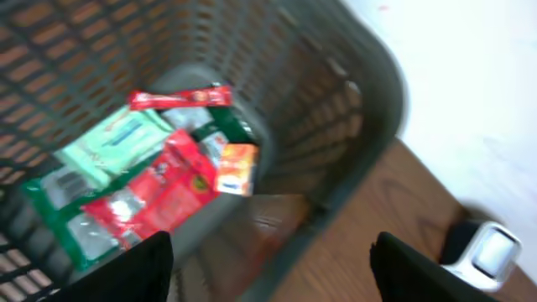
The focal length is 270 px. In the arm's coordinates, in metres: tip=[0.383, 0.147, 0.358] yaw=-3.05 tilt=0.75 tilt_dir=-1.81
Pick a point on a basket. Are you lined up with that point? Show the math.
Basket: at (308, 68)
Where the gripper would land, going straight down: (205, 225)
Offset right in the picture ≈ 0.089 m
Offset up in the picture ≈ 0.174 m
Picture right, in the arm's axes = (cos(yaw), sin(yaw)) = (cos(-3.05), sin(-3.05)) = (-0.996, -0.091)
Picture up, in the arm's axes = (-sin(yaw), cos(yaw)) = (0.091, -0.996)
Move = offset right * picture right + offset up * picture up = 0.089 * (-0.996, -0.091) + 0.174 * (0.091, -0.996) = (-0.073, -0.181) m
Target = tip + move = (0.383, 0.147) + (-0.073, -0.181) = (0.310, -0.034) m
Distance to move = sqrt((-0.073)^2 + (-0.181)^2) = 0.195 m
Lined up (within 0.02 m)? 0.195 >= 0.02, so no
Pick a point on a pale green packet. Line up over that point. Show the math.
Pale green packet: at (123, 138)
Where the gripper would land, going straight down: (205, 225)
Offset right in the picture ≈ -0.120 m
Offset up in the picture ≈ 0.115 m
Picture right, in the arm's axes = (cos(yaw), sin(yaw)) = (cos(-3.05), sin(-3.05)) = (-0.996, -0.091)
Picture up, in the arm's axes = (-sin(yaw), cos(yaw)) = (0.091, -0.996)
Move = offset right * picture right + offset up * picture up = -0.120 * (-0.996, -0.091) + 0.115 * (0.091, -0.996) = (0.130, -0.104) m
Target = tip + move = (0.383, 0.147) + (0.130, -0.104) = (0.513, 0.043) m
Distance to move = sqrt(0.130^2 + (-0.104)^2) = 0.166 m
Lined up before moving (within 0.02 m)? 0.166 >= 0.02, so no
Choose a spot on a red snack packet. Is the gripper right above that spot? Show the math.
Red snack packet: at (211, 96)
Where the gripper would land, going straight down: (205, 225)
Offset right in the picture ≈ -0.004 m
Offset up in the picture ≈ 0.196 m
Picture right, in the arm's axes = (cos(yaw), sin(yaw)) = (cos(-3.05), sin(-3.05)) = (-0.996, -0.091)
Picture up, in the arm's axes = (-sin(yaw), cos(yaw)) = (0.091, -0.996)
Move = offset right * picture right + offset up * picture up = -0.004 * (-0.996, -0.091) + 0.196 * (0.091, -0.996) = (0.022, -0.195) m
Target = tip + move = (0.383, 0.147) + (0.022, -0.195) = (0.405, -0.048) m
Distance to move = sqrt(0.022^2 + (-0.195)^2) = 0.196 m
Lined up (within 0.02 m)? 0.196 >= 0.02, so no
